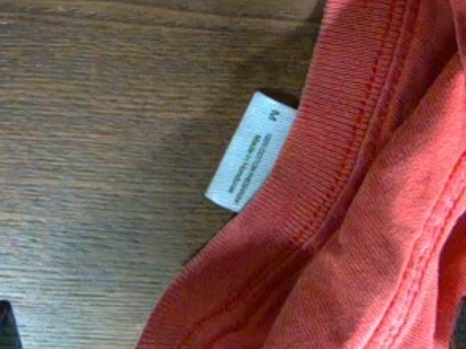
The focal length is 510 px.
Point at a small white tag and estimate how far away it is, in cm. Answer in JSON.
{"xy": [243, 170], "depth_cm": 14.1}
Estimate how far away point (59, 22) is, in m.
0.13
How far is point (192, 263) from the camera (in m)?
0.15
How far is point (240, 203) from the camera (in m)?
0.14
